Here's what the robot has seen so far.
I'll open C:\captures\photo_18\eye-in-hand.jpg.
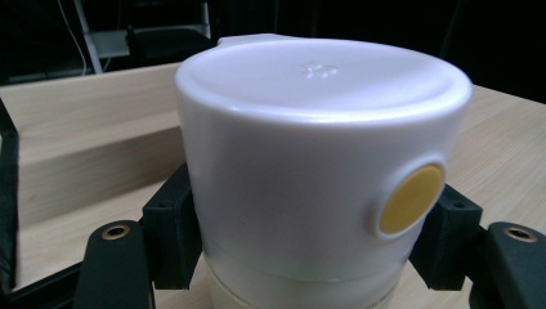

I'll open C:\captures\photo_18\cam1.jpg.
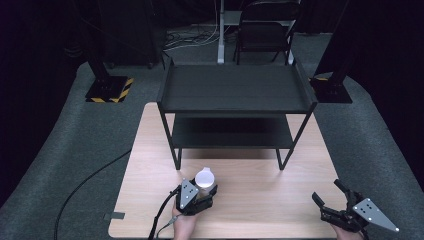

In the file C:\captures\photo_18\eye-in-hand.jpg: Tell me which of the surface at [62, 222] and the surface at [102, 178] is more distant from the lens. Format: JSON {"result": "surface at [102, 178]"}
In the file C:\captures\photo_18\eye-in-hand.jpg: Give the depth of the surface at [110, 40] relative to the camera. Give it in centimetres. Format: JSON {"result_cm": 182.7}
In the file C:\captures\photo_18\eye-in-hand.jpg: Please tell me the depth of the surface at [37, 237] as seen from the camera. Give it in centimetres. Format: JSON {"result_cm": 25.1}
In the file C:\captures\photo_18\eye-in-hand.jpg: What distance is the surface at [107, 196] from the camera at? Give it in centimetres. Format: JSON {"result_cm": 30.1}
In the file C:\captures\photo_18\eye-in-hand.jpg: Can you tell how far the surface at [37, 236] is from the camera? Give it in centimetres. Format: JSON {"result_cm": 25.3}
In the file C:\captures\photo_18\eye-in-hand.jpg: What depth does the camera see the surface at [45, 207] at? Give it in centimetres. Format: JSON {"result_cm": 28.2}
